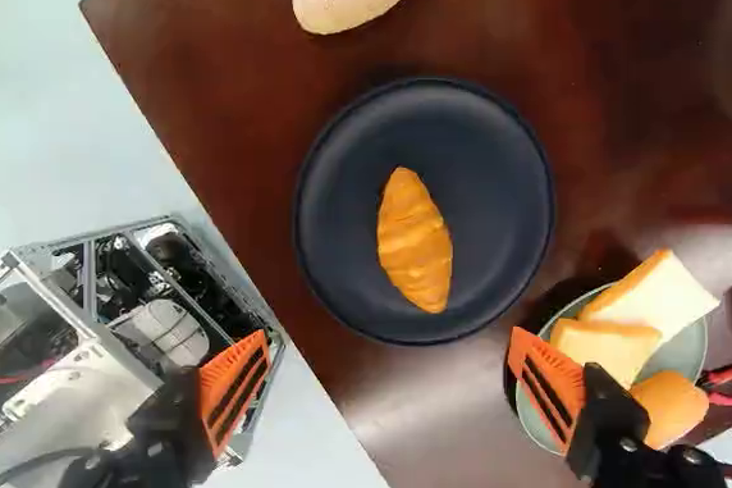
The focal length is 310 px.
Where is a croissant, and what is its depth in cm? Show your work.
Location: (415, 244)
Endpoints: (414, 173), (414, 304)
Apparent span = 304 - 173 = 131 px
True span ≈ 12.0 cm
Distance from the camera = focal length · true span / apparent span = 310 · 12.0 / 131 = 28.4 cm
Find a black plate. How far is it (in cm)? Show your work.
Location: (492, 214)
Endpoints: (423, 78), (423, 345)
Apparent span = 345 - 78 = 267 px
True span ≈ 25.3 cm
Distance from the camera = focal length · true span / apparent span = 310 · 25.3 / 267 = 29.4 cm
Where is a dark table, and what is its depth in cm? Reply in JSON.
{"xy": [415, 471], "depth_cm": 41.0}
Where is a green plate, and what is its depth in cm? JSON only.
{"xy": [692, 349], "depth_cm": 37.9}
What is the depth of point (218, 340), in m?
0.789
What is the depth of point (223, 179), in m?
0.278
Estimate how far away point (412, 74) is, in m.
0.269
